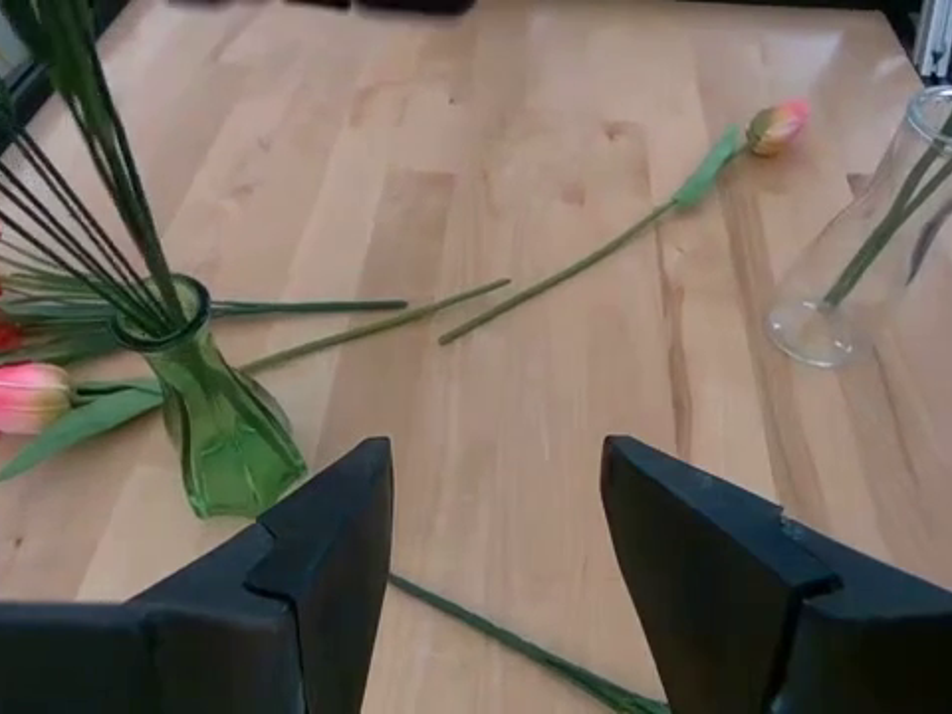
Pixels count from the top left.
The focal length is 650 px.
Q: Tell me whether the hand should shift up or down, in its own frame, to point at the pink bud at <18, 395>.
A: Down.
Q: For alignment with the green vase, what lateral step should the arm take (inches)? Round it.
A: Left: 4 in.
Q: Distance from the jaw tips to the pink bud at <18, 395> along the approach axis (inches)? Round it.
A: 8 in.
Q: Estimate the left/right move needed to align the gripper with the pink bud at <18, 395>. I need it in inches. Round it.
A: Left: 9 in.
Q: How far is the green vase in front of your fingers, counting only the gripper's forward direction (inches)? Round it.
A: 7 in.
